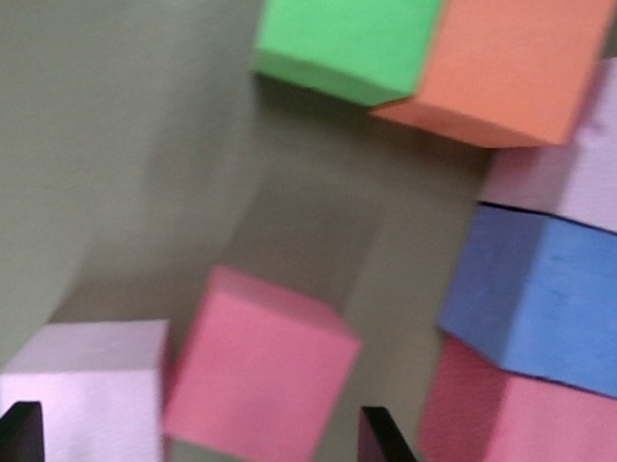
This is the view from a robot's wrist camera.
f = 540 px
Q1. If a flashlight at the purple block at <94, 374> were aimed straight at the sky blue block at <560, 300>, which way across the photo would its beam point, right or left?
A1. right

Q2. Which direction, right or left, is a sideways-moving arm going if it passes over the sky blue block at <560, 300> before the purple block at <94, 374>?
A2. left

